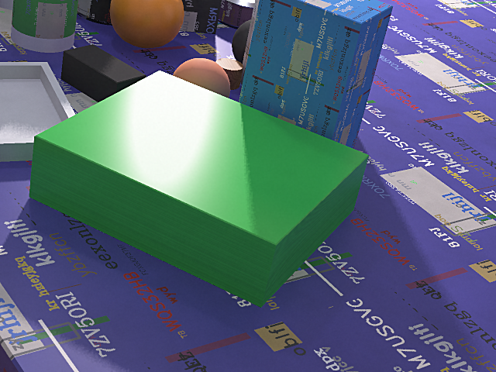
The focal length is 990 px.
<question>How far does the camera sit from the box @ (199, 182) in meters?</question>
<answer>0.723</answer>
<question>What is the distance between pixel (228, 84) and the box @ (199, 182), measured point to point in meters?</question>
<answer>0.214</answer>
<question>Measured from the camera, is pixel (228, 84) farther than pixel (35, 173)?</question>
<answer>yep</answer>
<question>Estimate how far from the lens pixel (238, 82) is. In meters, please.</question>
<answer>1.004</answer>
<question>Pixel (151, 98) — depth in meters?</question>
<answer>0.827</answer>
